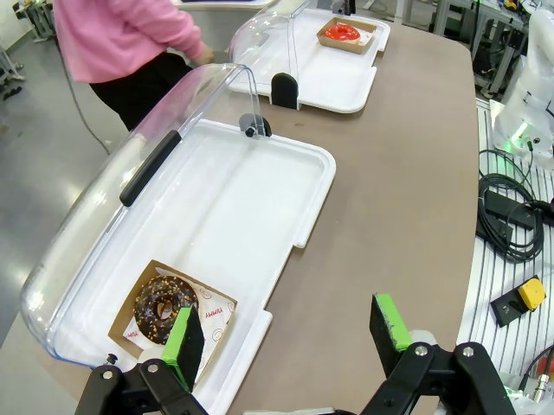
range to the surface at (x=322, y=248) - 0.45 m
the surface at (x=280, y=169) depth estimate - 0.52 m
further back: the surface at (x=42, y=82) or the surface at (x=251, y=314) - The surface at (x=42, y=82)
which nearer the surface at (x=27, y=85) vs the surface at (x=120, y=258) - The surface at (x=120, y=258)
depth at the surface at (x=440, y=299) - 0.39 m
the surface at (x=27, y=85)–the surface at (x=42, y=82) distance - 0.35 m
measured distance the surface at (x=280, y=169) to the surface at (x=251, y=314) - 0.24 m
